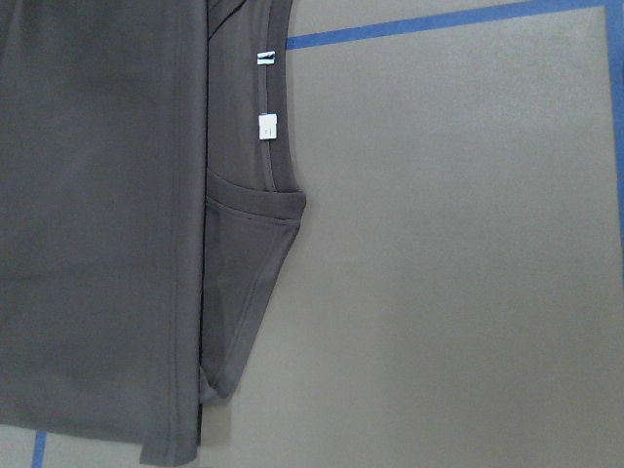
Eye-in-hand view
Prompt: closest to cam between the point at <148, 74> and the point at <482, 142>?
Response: The point at <482, 142> is closer.

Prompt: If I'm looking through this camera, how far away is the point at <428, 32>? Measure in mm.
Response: Close to 302 millimetres.

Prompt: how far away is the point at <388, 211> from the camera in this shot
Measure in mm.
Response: The camera is 290 millimetres from the point at <388, 211>.

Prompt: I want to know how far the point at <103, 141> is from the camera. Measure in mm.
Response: I'd say 363 millimetres.

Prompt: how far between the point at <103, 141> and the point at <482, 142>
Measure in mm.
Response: roughly 286 millimetres

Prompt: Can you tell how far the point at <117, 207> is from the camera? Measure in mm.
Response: It's about 348 millimetres away.

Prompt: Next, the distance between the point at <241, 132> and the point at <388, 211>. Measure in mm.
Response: The distance is about 122 millimetres.

